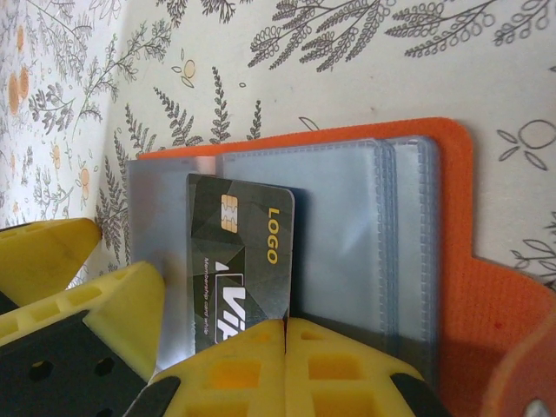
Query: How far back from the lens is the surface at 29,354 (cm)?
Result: about 9 centimetres
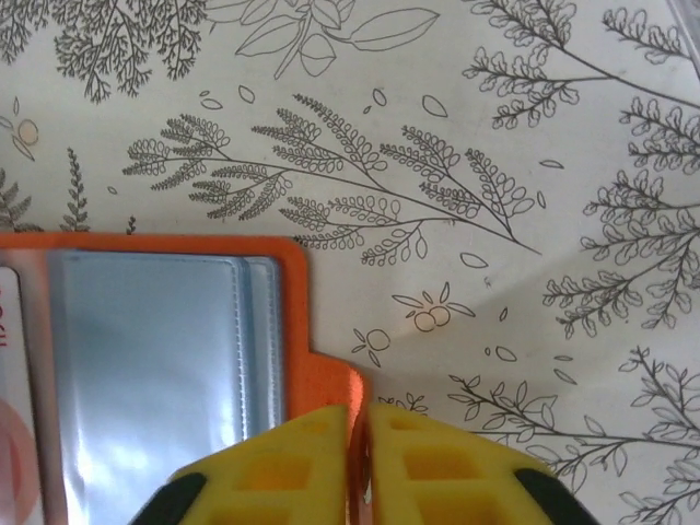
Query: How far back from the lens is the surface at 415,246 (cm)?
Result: about 10 centimetres
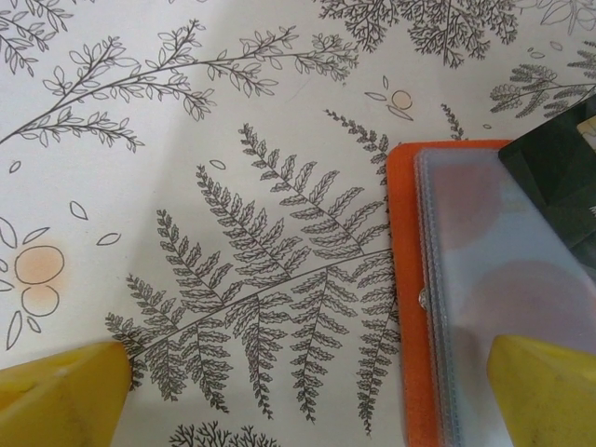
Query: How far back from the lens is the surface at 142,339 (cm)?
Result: about 10 centimetres
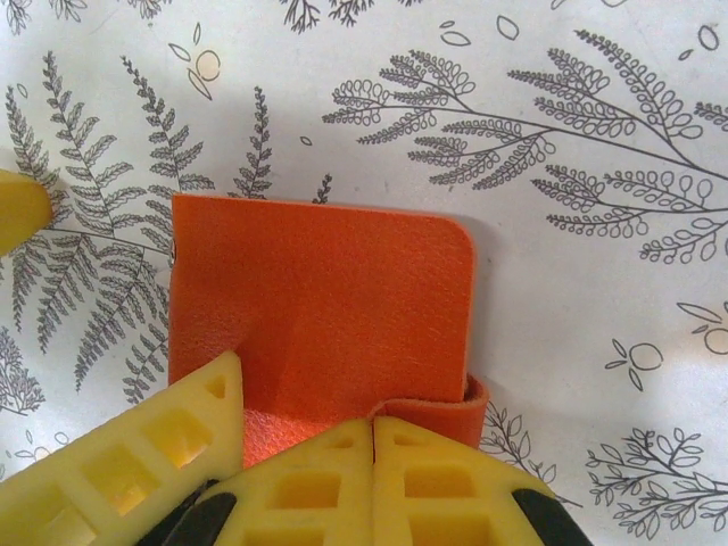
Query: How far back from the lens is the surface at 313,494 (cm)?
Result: about 7 centimetres
